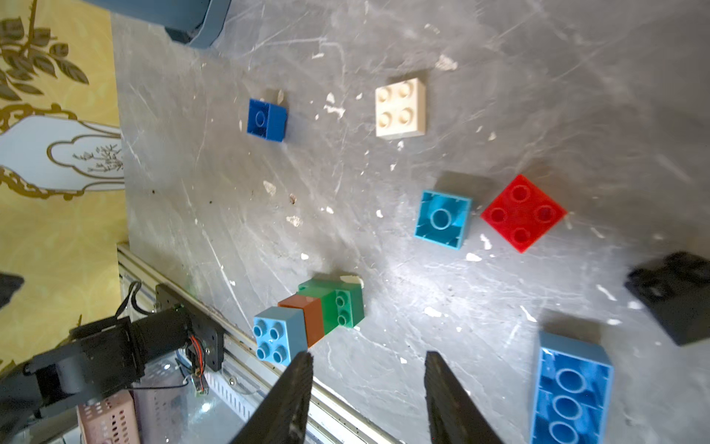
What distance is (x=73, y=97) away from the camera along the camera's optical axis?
45.2 cm

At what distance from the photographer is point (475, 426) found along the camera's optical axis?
0.062 metres

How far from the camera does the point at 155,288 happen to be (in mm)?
466

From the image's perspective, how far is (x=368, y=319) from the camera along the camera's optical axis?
0.762 ft

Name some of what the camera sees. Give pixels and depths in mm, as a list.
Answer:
- red brick (523,214): 146 mm

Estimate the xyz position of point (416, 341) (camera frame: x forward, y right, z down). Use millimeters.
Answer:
(211, 45, 93)

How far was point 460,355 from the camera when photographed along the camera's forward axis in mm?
193

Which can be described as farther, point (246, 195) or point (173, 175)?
point (173, 175)

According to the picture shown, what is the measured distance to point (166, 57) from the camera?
1.186ft

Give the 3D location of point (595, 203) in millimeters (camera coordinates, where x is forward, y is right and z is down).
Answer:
(145, 135, -11)

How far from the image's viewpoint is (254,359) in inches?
12.89

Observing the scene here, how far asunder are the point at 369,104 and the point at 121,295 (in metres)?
0.717

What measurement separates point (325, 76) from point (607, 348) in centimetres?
27.7

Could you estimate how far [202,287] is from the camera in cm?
38.4

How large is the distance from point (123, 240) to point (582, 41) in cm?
79.4

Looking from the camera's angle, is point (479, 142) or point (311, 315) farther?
point (311, 315)

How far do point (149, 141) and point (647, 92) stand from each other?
0.583 meters

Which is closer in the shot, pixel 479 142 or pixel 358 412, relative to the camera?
pixel 479 142
